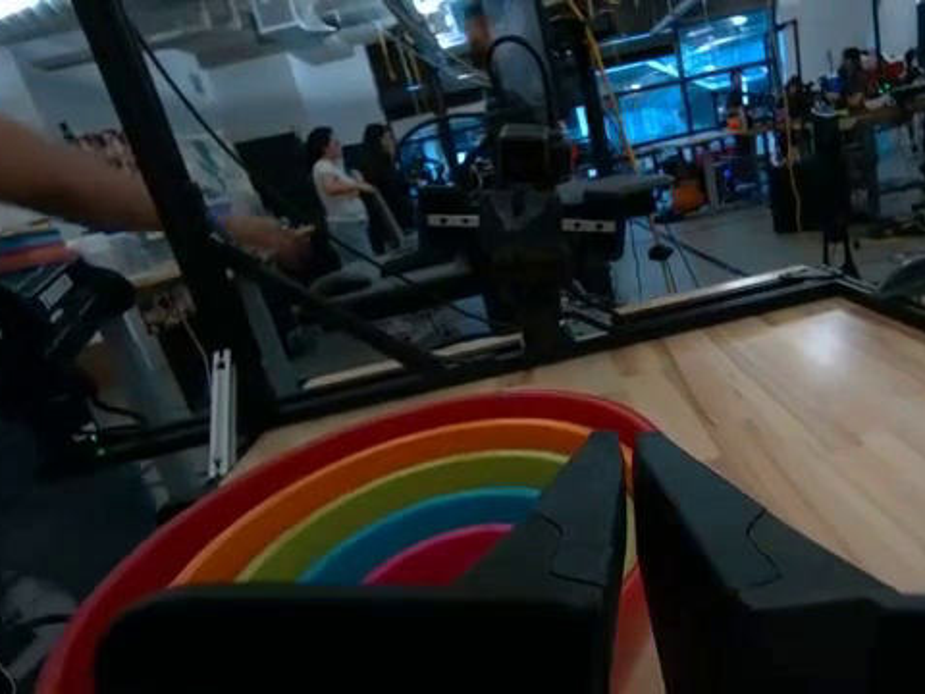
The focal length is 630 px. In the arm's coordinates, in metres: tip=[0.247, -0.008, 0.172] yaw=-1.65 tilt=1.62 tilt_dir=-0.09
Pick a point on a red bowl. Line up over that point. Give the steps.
Red bowl: at (168, 540)
Spot straight below the gripper: below the picture
Error right in the picture ≈ -0.236 m
Error up in the picture ≈ 0.177 m
Picture right, in the arm's axes = (cos(yaw), sin(yaw)) = (cos(-1.65), sin(-1.65)) = (-0.079, -0.997)
Picture up, in the arm's axes = (-sin(yaw), cos(yaw)) = (0.997, -0.079)
Move = error right × picture right + error up × picture up = -0.236 × (-0.079, -0.997) + 0.177 × (0.997, -0.079) = (0.195, 0.221) m
Goal = tip + move = (0.247, -0.008) + (0.195, 0.221) = (0.442, 0.213) m
Length of the move = √(0.195² + 0.221²) = 0.295 m
Lined up to begin with (within 0.02 m)? 0.295 ≥ 0.02, so no
